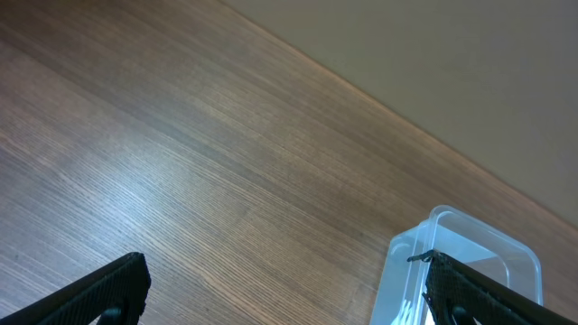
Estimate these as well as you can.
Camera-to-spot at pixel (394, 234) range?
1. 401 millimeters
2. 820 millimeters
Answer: 1. 401 millimeters
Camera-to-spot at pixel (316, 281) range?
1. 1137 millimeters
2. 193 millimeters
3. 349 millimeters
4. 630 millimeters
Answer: 3. 349 millimeters
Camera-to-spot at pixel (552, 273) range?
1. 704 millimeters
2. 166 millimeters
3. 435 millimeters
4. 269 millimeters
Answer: 3. 435 millimeters
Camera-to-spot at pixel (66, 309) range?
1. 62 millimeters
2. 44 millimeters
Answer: 1. 62 millimeters
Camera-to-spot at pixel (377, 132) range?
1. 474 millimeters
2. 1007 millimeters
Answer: 1. 474 millimeters
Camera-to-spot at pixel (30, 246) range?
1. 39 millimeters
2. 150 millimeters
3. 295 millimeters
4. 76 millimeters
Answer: 3. 295 millimeters
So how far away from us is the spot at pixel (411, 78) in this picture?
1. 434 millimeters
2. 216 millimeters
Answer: 1. 434 millimeters
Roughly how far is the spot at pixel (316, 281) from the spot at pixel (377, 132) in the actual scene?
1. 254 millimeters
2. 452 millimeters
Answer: 1. 254 millimeters
